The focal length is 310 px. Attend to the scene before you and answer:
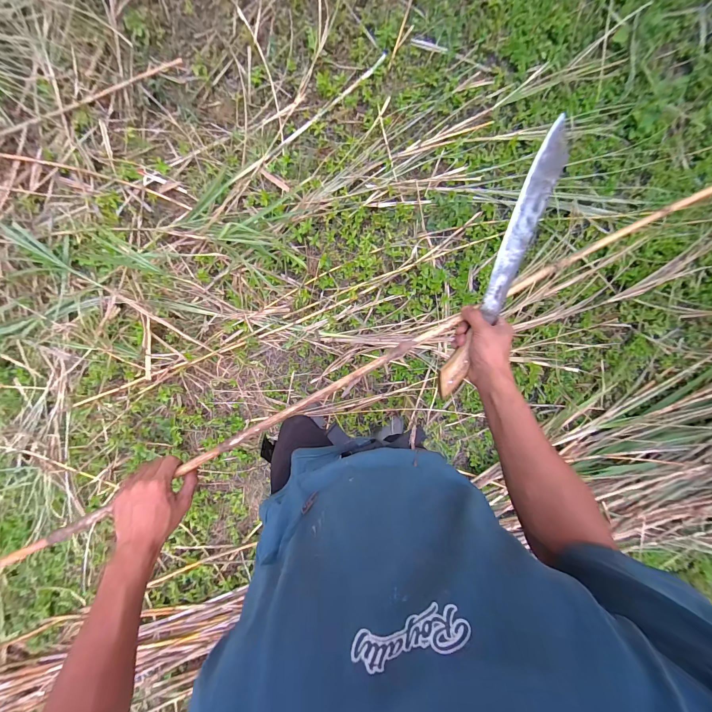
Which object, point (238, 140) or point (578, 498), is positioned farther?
point (238, 140)

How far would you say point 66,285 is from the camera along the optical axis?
138.5 centimetres

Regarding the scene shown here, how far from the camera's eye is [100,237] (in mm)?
1344

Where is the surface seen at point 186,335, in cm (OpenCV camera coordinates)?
(-74.7, -9.2, 137.4)

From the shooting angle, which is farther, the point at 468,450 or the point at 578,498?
the point at 468,450

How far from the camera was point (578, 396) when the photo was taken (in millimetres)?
1361

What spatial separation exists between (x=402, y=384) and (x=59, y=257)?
1.61 meters

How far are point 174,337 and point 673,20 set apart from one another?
2.85m

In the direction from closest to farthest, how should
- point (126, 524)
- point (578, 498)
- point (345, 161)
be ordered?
point (578, 498) < point (126, 524) < point (345, 161)

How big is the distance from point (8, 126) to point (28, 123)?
0.356 feet

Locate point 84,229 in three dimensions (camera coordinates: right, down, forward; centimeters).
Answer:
(-118.3, -54.9, 135.9)

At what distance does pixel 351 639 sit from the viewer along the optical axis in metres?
0.18

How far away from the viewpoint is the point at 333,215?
1.32 metres

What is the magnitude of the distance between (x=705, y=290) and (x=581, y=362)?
0.86 metres

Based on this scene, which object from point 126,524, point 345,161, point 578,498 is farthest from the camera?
point 345,161

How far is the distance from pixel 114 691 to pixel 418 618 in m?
0.37

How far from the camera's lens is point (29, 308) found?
4.611 ft

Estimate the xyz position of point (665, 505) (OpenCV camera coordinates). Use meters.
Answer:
(1.258, 0.609, 1.268)

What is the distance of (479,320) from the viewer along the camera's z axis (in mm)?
463

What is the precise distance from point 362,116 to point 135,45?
105.2cm

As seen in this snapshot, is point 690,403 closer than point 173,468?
No

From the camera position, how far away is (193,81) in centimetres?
138.7

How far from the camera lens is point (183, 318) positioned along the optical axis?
1378 mm
